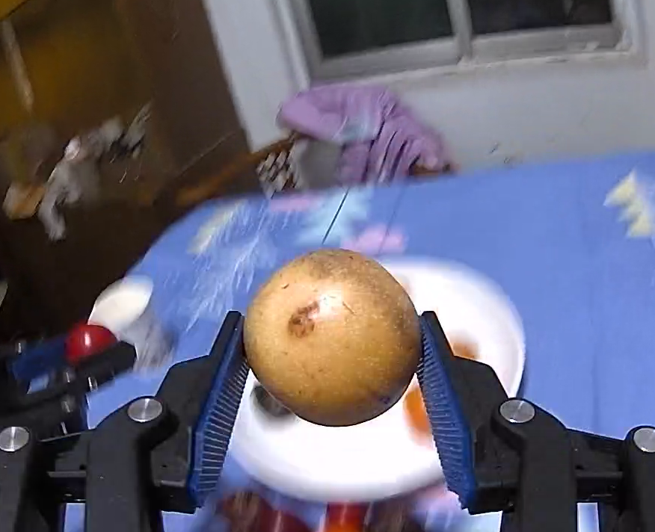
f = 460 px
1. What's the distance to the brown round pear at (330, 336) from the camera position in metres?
0.100
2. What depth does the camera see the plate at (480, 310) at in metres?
0.394
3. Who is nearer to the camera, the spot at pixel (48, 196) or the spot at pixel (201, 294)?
spot at pixel (201, 294)
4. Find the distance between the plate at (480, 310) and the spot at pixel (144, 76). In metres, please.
1.125
